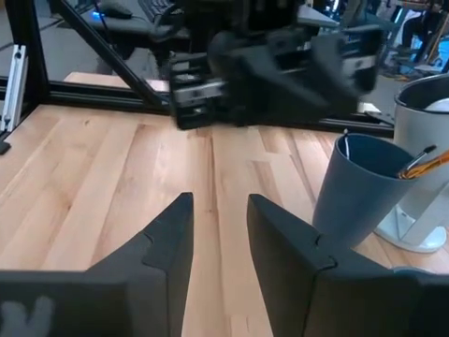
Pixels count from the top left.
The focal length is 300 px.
**Question:** Is the wood-handled brush at (445, 155) leftwards compared to the claw?
1) Yes
2) No
**Answer:** 2

**Question:** how far forward along the gripper's pointing direction is the wood-handled brush at (445, 155) relative to the finger tips
1) 0.642 m
2) 0.337 m
3) 0.177 m
**Answer:** 3

